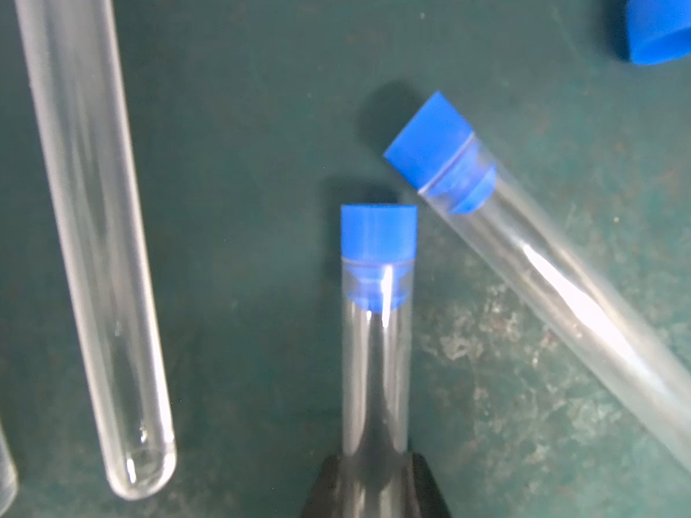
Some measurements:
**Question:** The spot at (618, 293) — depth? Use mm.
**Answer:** That's 82 mm.

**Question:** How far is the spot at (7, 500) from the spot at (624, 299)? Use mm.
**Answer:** Estimated: 152 mm.

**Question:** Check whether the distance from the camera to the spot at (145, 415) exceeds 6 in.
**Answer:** No.

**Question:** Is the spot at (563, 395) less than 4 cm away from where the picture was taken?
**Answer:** No.

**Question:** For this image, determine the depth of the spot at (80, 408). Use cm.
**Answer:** About 9.4 cm from the camera.

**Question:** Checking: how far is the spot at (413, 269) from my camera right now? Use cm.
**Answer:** 8.3 cm from the camera.

